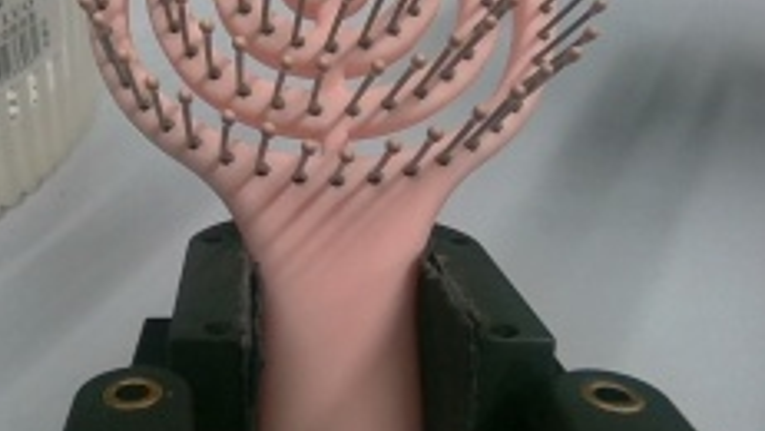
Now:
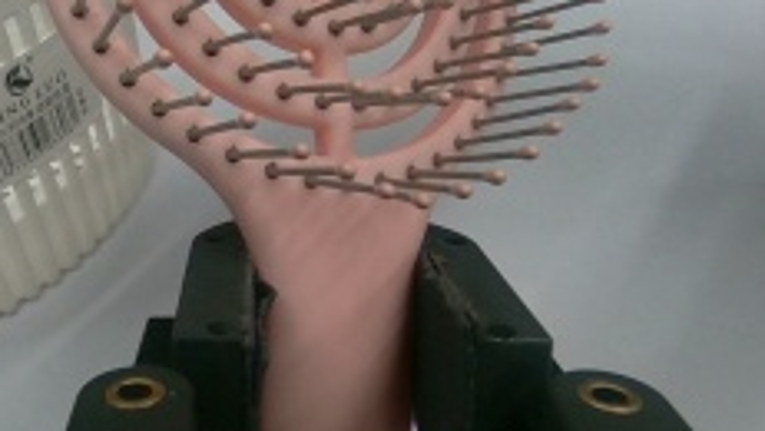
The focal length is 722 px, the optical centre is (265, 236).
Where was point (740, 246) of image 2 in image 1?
[640, 238]
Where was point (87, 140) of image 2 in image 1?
[44, 75]
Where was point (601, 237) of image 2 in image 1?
[523, 218]
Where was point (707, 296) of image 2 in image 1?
[611, 279]
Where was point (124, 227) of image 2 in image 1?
[65, 169]
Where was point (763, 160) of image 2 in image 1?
[661, 163]
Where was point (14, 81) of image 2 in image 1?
out of view
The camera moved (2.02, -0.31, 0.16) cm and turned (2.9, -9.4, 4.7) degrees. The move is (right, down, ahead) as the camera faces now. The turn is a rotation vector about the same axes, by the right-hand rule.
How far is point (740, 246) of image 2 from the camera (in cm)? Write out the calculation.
Same point in image 1: (640, 238)
Lens distortion: small
With the camera's turn undone = (640, 238) rotated by (-2.9, 9.4, -4.7) degrees = (806, 237)
Disparity in x = 806 − 740 = 66 px
Pixels from centre = 806 − 265 = 541 px
Depth = (focal length × move right − pixels from centre × move ahead) ÷ disparity = (722 × 2.02 − 541 × 0.16) ÷ 66 = (1458.44 − 86.56) ÷ 66 = 1371.88 ÷ 66 = 20.8 cm
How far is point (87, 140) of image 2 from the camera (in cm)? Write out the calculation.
Same point in image 1: (44, 75)
Lens distortion: small
With the camera's turn undone = (44, 75) rotated by (-2.9, 9.4, -4.7) degrees = (159, 131)
Disparity in x = 159 − 87 = 72 px
Pixels from centre = 159 − 265 = -106 px
Depth = (focal length × move right − pixels from centre × move ahead) ÷ disparity = (722 × 2.02 − (-106) × 0.16) ÷ 72 = (1458.44 − (-16.96)) ÷ 72 = 1475.4 ÷ 72 = 20.5 cm
